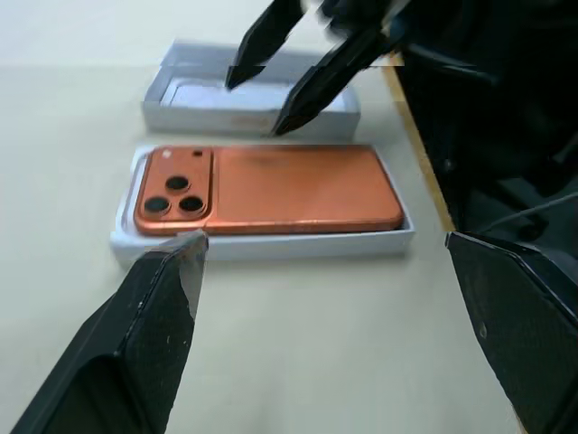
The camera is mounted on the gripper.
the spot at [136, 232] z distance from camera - 0.19 m
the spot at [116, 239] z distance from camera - 0.19 m
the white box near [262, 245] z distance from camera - 0.20 m
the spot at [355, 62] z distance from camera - 0.22 m
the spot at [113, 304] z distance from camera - 0.06 m
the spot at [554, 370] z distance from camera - 0.06 m
